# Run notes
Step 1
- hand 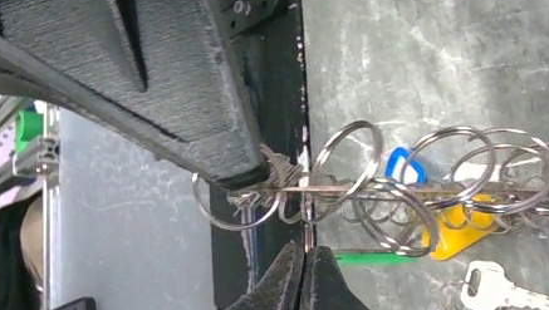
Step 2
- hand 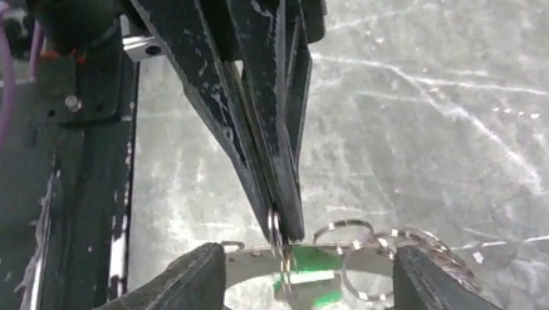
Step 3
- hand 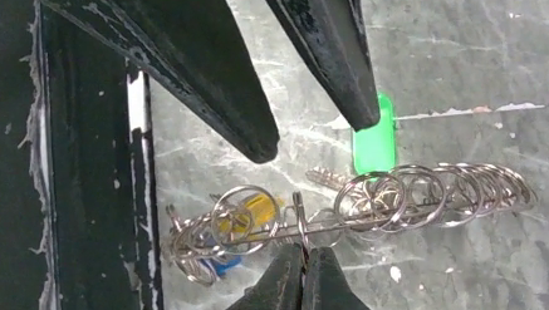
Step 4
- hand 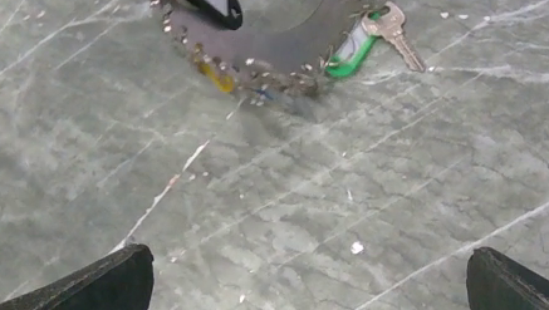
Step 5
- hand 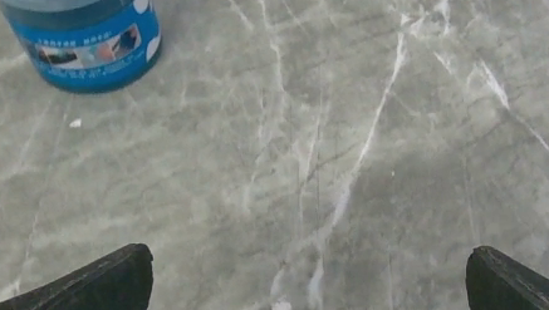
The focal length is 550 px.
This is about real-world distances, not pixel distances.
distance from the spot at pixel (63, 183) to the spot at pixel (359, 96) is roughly 0.14 m
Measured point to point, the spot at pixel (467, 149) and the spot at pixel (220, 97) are 0.12 m apart.
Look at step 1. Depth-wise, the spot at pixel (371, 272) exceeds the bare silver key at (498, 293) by 0.07 m.
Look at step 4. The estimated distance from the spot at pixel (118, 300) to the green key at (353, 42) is 0.24 m.
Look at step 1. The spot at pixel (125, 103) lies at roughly 0.14 m from the camera.
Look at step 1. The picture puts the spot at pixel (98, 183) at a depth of 0.65 m.
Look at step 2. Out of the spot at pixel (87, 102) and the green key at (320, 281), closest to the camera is the green key at (320, 281).
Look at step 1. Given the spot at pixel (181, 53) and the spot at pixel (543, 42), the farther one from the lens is the spot at pixel (543, 42).
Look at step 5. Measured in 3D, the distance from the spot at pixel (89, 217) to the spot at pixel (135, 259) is 0.11 m.
